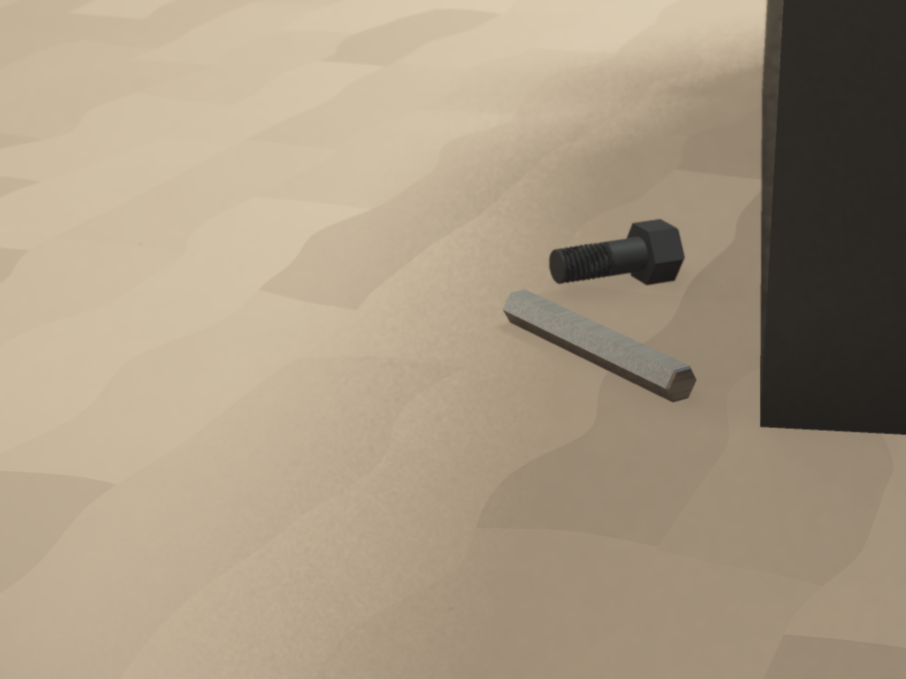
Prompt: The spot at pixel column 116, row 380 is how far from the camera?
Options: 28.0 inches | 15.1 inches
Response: 15.1 inches

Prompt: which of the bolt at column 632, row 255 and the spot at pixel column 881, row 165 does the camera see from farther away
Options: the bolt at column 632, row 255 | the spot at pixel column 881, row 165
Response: the bolt at column 632, row 255

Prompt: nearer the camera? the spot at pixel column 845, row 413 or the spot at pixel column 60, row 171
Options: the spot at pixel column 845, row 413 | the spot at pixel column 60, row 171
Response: the spot at pixel column 845, row 413

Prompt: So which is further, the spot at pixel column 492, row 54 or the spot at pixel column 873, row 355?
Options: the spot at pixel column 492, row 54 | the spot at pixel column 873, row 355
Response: the spot at pixel column 492, row 54

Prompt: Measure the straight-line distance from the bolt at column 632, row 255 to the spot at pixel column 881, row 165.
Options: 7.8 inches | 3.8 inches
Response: 3.8 inches

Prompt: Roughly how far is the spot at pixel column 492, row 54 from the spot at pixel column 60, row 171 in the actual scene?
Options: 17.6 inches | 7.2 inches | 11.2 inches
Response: 7.2 inches

